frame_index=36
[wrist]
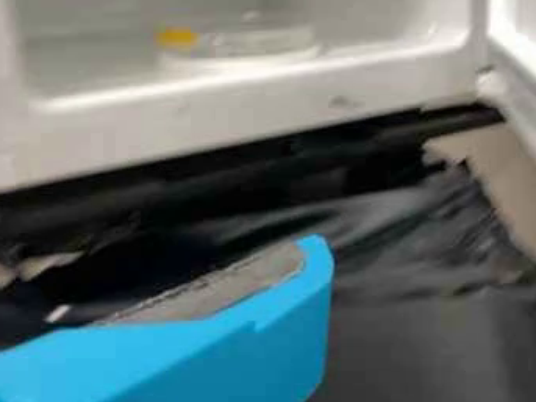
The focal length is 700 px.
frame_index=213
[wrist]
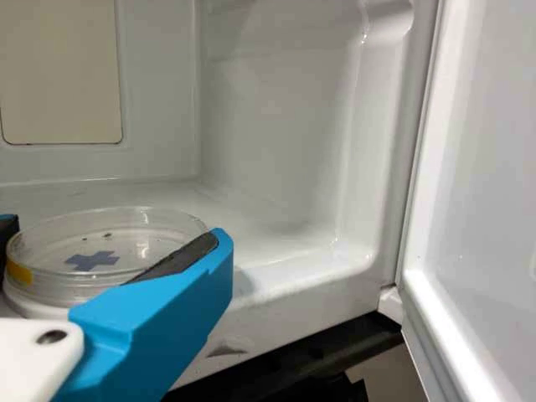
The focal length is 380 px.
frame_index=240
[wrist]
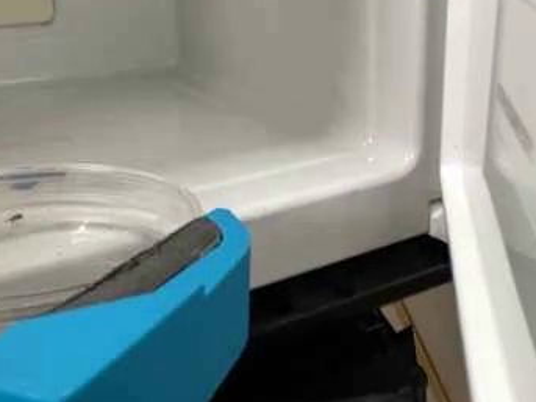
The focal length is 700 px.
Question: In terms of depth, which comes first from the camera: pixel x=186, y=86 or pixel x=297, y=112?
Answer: pixel x=297, y=112

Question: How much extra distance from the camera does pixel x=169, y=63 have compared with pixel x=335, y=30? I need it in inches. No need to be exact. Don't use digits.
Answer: six inches

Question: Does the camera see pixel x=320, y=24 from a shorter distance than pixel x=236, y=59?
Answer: yes

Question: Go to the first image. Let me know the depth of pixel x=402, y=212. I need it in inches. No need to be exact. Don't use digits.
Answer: fifteen inches

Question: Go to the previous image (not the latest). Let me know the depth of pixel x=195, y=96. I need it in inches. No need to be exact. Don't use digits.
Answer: fourteen inches

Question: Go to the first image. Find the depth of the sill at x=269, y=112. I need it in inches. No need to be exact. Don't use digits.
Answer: fourteen inches

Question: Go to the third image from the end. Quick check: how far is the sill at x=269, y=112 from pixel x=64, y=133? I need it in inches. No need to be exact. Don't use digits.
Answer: four inches

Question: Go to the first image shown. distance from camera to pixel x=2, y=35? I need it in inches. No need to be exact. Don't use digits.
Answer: twelve inches

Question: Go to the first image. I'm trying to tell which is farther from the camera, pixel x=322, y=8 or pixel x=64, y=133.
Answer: pixel x=322, y=8

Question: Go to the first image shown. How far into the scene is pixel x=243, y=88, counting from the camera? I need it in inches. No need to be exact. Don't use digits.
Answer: fourteen inches

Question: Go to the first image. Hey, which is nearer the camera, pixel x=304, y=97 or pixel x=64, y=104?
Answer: pixel x=64, y=104

